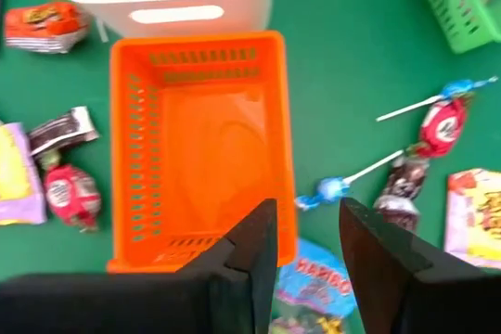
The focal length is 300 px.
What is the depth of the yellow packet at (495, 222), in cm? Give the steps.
Physical size ~ 7.8 cm
Edge pixels: (491, 266), (500, 172)
Size in the image = sqrt((500 - 491)**2 + (266 - 172)**2) = 94 px
Distance from the camera = focal length * physical size / size in the image = 300 * 7.8 / 94 = 24.9 cm
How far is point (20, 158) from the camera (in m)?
0.227
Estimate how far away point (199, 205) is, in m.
0.244
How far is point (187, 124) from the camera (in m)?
0.248
